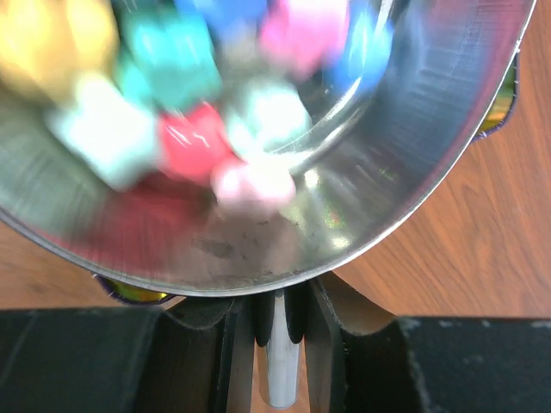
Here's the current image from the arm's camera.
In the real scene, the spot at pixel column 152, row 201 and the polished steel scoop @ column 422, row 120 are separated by 9.1 cm, point to point.
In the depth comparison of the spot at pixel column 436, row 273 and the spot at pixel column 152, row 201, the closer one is the spot at pixel column 152, row 201.
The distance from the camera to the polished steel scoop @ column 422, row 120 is 11.2 cm.
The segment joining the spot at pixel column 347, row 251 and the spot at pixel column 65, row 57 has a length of 9.7 cm.
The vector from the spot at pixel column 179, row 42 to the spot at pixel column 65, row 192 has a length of 5.5 cm.
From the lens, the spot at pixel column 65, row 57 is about 9.3 cm away.
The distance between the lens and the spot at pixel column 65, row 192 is 9.0 cm.
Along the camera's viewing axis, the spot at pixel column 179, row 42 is 10.2 cm out.
